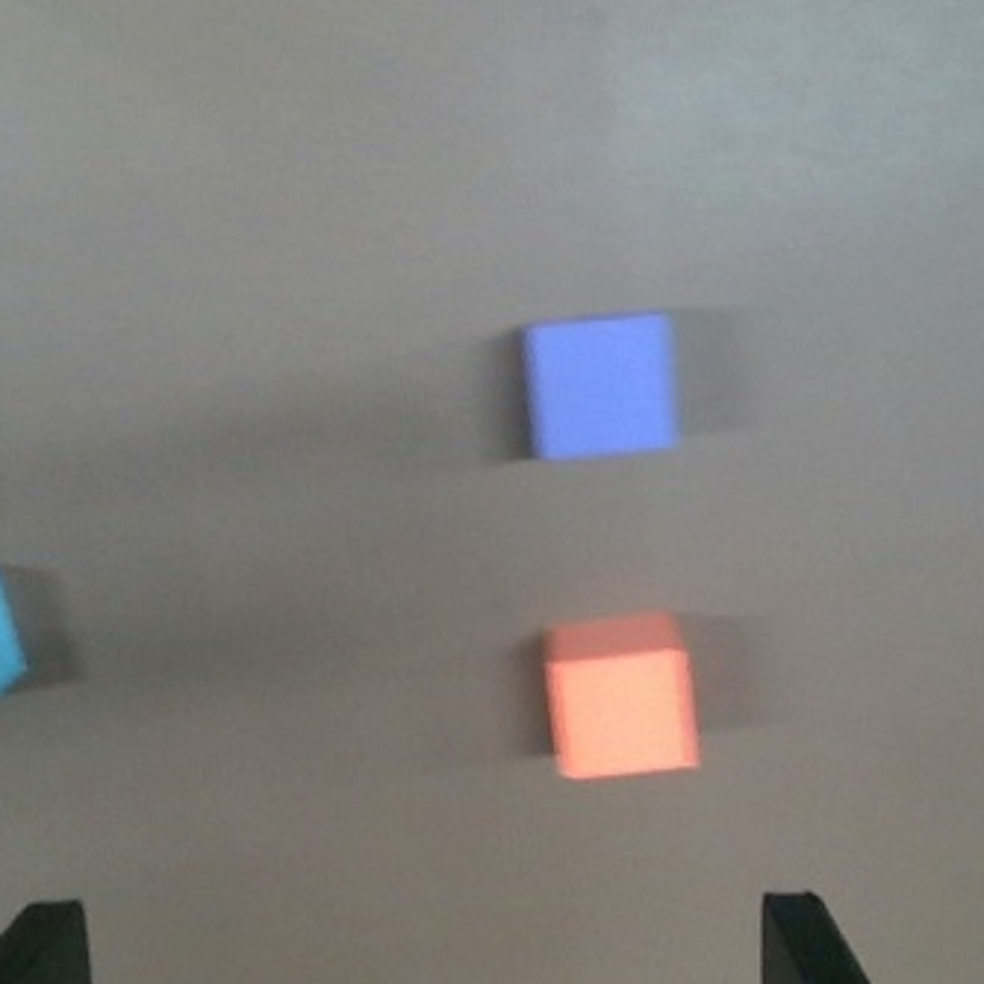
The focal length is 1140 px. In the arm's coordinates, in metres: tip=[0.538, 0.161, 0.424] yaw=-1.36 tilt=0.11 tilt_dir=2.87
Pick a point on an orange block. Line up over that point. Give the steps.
Orange block: pixel (617, 670)
Going straight down, the gripper lands at: (513, 442)
Offset right in the picture ~ 0.049 m
Offset up in the picture ~ -0.100 m
Picture right, in the arm's axes = (cos(yaw), sin(yaw)) = (cos(-1.36), sin(-1.36)) = (0.209, -0.978)
Picture up, in the arm's axes = (-sin(yaw), cos(yaw)) = (0.978, 0.209)
Move = offset right * picture right + offset up * picture up = 0.049 * (0.209, -0.978) + (-0.100) * (0.978, 0.209) = (-0.088, -0.069) m
Target = tip + move = (0.538, 0.161) + (-0.088, -0.069) = (0.450, 0.092) m
Distance to move = sqrt((-0.088)**2 + (-0.069)**2) = 0.112 m
Lined up to begin with (within 0.02 m)? 0.112 >= 0.02, so no
